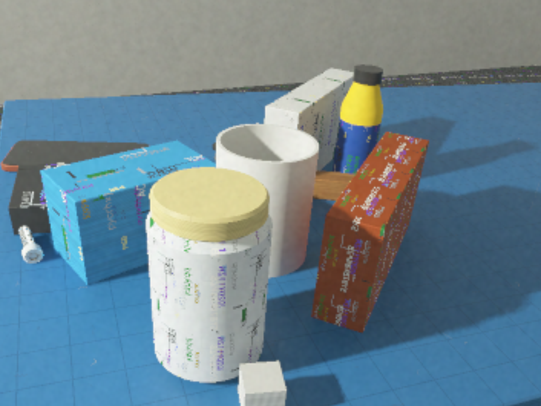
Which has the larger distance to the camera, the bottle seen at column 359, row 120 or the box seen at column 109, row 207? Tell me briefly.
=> The bottle, by depth.
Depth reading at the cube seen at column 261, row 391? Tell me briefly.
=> Close to 313mm.
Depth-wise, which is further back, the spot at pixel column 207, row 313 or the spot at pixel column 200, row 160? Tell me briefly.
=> The spot at pixel column 200, row 160 is more distant.
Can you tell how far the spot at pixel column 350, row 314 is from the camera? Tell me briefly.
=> Around 400mm.
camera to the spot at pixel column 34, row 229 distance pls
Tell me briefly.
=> I'd estimate 493mm.
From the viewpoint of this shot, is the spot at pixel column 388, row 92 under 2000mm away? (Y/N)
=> Y
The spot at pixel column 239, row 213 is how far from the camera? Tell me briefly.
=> Maybe 298mm.
